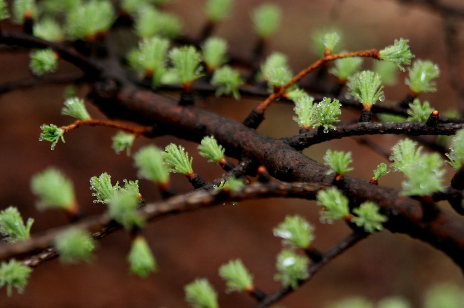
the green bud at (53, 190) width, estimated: 1 centimeter
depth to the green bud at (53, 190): 14 centimeters
